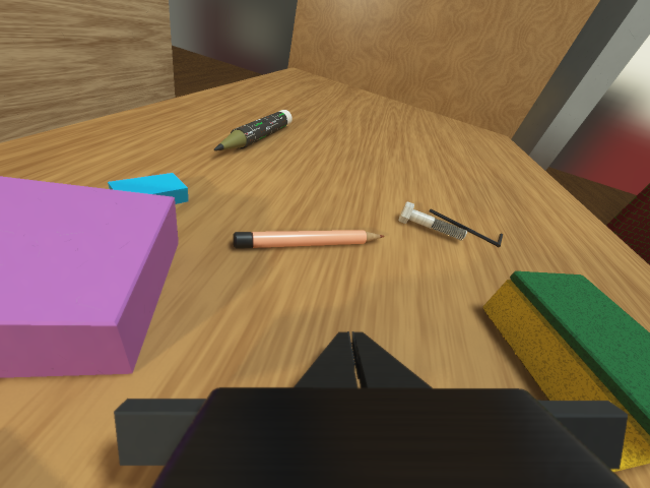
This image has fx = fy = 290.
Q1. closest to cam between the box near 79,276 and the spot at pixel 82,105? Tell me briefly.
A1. It's the box near 79,276.

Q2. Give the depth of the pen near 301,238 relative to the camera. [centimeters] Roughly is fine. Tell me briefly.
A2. 18 cm from the camera.

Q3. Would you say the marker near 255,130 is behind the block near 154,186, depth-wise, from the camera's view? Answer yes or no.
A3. yes

